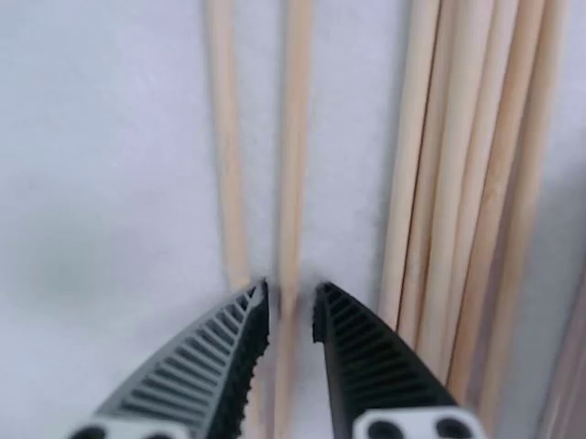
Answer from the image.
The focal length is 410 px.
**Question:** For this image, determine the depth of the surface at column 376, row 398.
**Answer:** ~0.100 m.

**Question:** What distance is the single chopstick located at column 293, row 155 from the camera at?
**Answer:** ~0.109 m.

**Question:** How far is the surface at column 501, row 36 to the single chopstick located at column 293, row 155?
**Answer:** ~0.055 m.

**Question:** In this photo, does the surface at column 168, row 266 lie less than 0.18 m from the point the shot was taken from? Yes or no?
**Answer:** Yes.

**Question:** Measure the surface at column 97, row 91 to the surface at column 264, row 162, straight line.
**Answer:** ~0.052 m.

